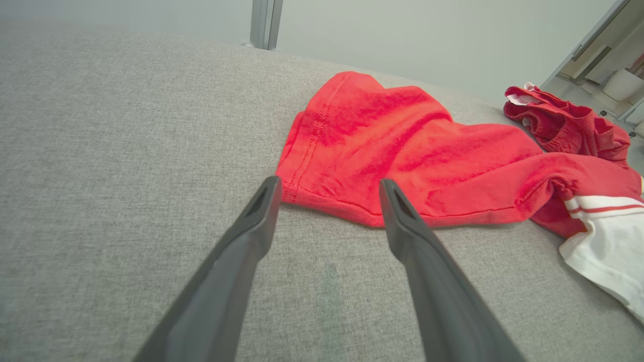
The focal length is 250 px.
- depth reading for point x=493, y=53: 69.6 cm
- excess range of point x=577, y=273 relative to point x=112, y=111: 2.9 cm
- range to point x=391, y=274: 14.5 cm
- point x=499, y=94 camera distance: 81.2 cm
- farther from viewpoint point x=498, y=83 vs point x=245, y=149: Point x=498, y=83
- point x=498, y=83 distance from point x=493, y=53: 12.2 cm
